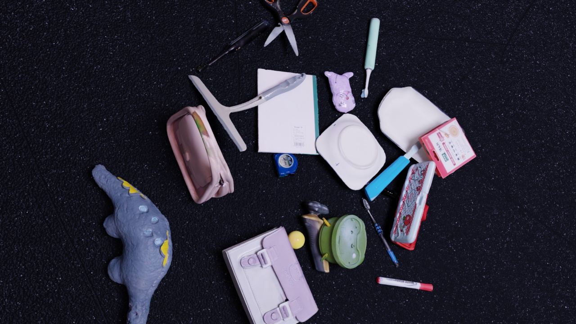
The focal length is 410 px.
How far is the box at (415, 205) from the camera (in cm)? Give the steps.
Opposite edges: (425, 161), (402, 247)
Real span across the line of sight ≈ 21.0 cm
Apparent span = √((425 - 402)² + (247 - 161)²) = 89 px
Depth = focal length × real span / apparent span = 410 × 21.0 / 89 = 96.7 cm
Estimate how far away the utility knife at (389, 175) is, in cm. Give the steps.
Opposite edges: (420, 142), (366, 196)
Real span across the line of sight ≈ 18.5 cm
Apparent span = √((420 - 366)² + (196 - 142)²) = 76 px
Depth = focal length × real span / apparent span = 410 × 18.5 / 76 = 99.8 cm
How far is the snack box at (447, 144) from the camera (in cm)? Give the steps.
Opposite edges: (436, 127), (458, 168)
Real span across the line of sight ≈ 11.7 cm
Apparent span = √((458 - 436)² + (168 - 127)²) = 47 px
Depth = focal length × real span / apparent span = 410 × 11.7 / 47 = 102.1 cm
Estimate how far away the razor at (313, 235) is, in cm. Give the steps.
Opposite edges: (316, 201), (316, 270)
Real span across the line of sight ≈ 15.7 cm
Apparent span = 270 - 201 = 69 px
Depth = focal length × real span / apparent span = 410 × 15.7 / 69 = 93.3 cm
